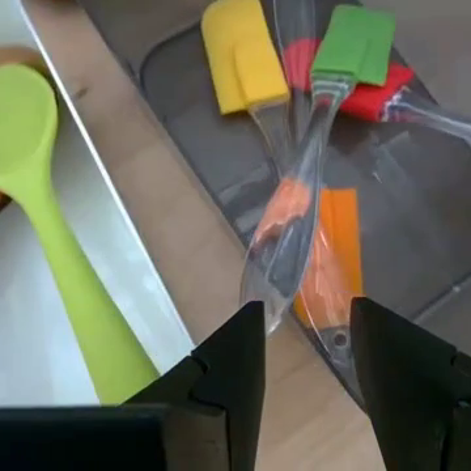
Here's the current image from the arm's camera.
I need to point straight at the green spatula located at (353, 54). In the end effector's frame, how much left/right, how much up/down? Right by 1.1 inches; up by 2.7 inches.
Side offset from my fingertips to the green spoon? Left by 4.0 inches.
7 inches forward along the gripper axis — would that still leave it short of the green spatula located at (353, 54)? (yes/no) No.
